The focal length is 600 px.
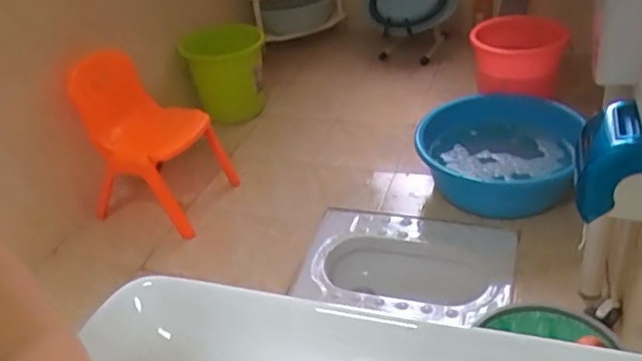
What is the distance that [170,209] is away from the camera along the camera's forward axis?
5.731 ft

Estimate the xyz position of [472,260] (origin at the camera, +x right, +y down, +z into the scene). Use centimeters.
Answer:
(41.2, 21.7, 164.2)

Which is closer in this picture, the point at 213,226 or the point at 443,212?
the point at 443,212

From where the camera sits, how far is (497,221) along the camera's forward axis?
1.670 metres

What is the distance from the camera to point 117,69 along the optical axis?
1.784m

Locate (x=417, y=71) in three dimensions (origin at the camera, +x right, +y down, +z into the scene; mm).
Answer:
(391, -441, 2437)

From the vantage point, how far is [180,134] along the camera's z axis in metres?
1.812

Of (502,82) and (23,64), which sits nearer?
(23,64)

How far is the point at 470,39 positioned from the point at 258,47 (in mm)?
758

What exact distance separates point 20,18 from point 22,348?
1.552 m

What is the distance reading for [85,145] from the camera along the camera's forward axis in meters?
1.759

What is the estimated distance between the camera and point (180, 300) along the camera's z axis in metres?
0.412

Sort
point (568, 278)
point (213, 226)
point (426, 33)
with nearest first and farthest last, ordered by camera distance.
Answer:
1. point (568, 278)
2. point (213, 226)
3. point (426, 33)

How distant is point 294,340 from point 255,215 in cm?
149.9

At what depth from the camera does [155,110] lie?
1857 millimetres

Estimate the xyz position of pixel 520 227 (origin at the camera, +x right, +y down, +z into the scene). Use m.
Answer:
(0.537, 0.127, 1.624)

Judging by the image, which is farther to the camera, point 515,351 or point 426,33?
point 426,33

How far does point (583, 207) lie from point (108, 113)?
1.263m

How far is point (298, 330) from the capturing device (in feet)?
1.296

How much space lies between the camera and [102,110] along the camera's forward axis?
1.662m

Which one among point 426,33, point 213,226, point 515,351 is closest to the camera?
point 515,351

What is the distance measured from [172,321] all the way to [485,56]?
5.695ft

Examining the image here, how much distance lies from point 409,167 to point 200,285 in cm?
157.5
